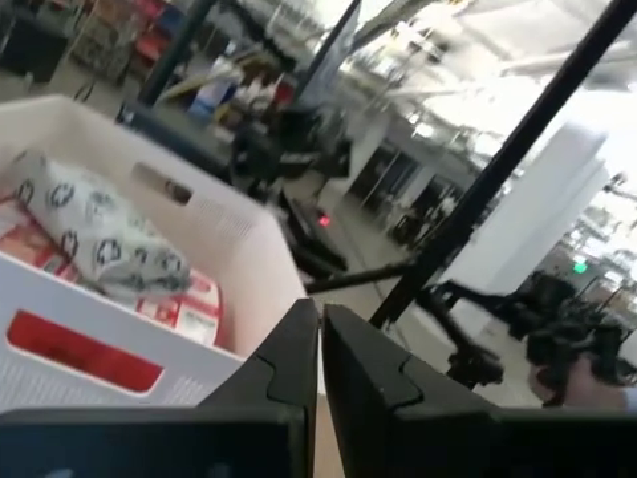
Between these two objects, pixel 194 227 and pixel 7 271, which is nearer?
pixel 7 271

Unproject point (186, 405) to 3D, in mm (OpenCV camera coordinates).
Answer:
(-72, 90, 225)

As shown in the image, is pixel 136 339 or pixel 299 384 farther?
pixel 136 339

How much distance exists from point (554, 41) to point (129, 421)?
2.634 m

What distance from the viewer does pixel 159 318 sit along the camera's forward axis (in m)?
0.333

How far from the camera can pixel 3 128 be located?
0.321m

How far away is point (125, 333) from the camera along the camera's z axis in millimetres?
200

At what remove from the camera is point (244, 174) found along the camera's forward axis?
79.6 centimetres

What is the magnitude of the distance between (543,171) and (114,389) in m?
2.824

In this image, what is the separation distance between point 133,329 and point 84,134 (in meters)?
0.323

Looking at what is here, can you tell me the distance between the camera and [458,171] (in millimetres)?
2915

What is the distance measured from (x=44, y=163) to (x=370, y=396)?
15.49 inches

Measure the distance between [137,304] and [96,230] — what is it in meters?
0.071

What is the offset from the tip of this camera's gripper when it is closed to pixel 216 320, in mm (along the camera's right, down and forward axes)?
(-92, 53, 267)

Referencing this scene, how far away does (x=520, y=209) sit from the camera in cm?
266.8

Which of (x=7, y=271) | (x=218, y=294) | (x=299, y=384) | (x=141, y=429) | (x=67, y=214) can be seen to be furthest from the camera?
(x=218, y=294)

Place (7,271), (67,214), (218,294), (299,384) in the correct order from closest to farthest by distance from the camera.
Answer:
(299,384)
(7,271)
(67,214)
(218,294)

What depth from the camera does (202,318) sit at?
1.203 ft

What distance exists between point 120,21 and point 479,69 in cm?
236.2

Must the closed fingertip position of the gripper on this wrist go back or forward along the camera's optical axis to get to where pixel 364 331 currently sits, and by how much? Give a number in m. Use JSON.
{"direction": "back", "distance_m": 0.023}

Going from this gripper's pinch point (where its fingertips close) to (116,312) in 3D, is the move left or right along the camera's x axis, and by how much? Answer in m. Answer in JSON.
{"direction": "left", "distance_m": 0.096}

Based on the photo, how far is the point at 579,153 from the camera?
99.88 inches

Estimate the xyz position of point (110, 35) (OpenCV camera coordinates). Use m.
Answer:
(-1.441, -1.414, 2.856)

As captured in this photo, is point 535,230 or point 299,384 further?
point 535,230

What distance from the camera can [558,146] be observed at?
2.582 metres

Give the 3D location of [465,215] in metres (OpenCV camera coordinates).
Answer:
(0.261, -0.041, 0.796)

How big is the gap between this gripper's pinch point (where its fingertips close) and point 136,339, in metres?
0.131
